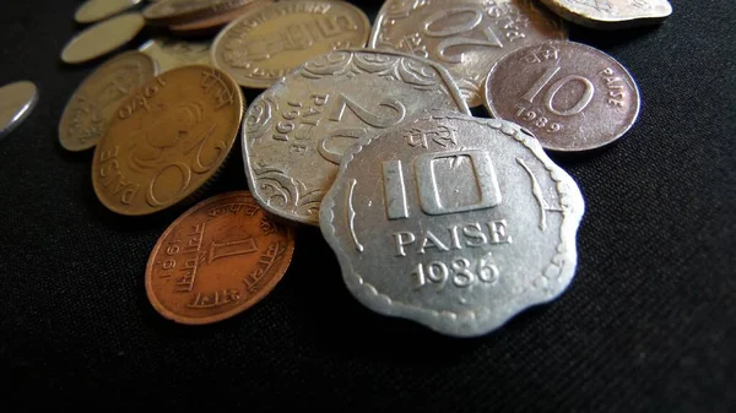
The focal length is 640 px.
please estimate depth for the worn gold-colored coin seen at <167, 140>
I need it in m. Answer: ~0.078 meters
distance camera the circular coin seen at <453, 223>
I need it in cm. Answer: ~6.0 centimeters
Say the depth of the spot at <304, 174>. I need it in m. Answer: ~0.068 meters
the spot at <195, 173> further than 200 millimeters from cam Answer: no
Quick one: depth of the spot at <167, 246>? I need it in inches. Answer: ~2.7 inches
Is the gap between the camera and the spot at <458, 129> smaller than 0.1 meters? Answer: yes
